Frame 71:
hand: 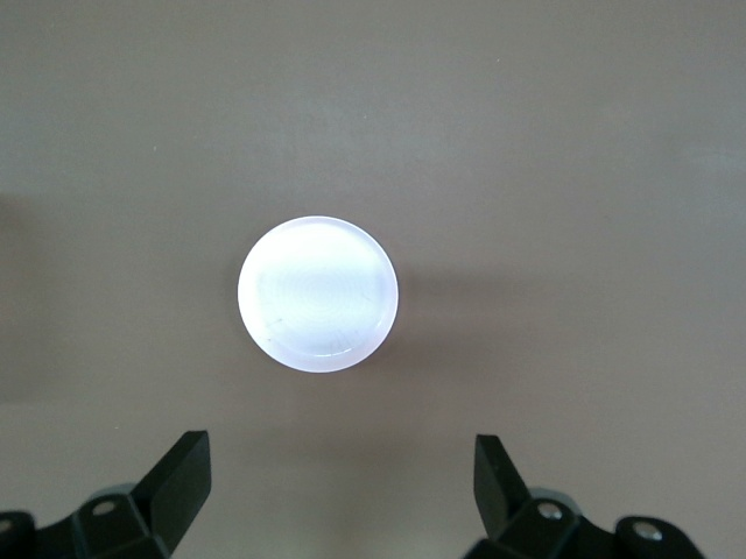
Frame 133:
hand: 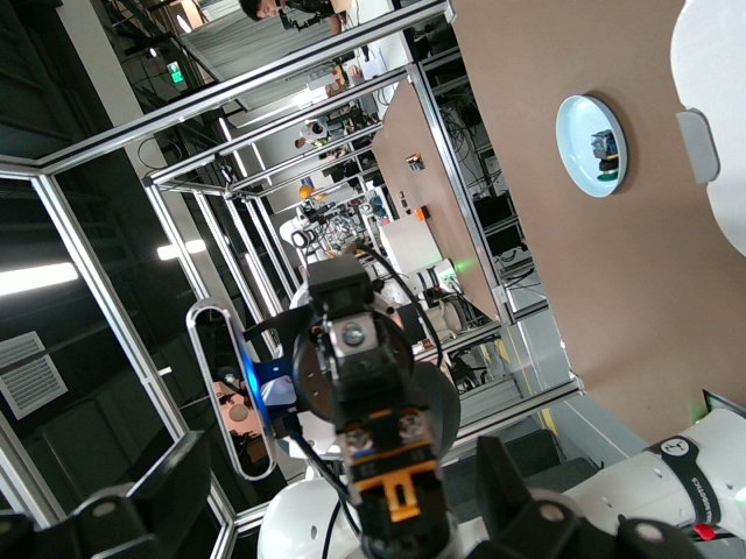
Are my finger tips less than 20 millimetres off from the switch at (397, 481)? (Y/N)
N
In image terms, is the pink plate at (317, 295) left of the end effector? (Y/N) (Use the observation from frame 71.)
Y
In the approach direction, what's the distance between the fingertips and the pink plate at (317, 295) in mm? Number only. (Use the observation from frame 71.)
376
